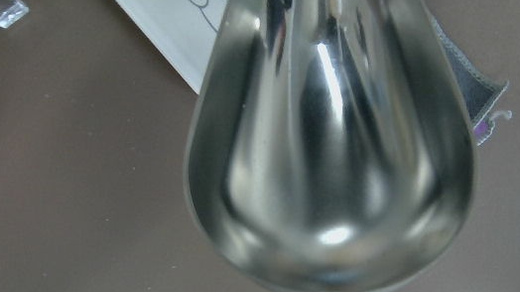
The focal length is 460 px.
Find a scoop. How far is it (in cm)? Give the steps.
Location: (329, 154)
Endpoints: (194, 213), (466, 213)
Size in the image = 466 - 194 = 272 px
True size ≈ 8.9 cm
Distance = focal length × true size / size in the image = 460 × 8.9 / 272 = 15.1 cm
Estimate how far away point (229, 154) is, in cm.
14.4
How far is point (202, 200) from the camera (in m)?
0.145
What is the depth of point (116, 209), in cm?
33.1
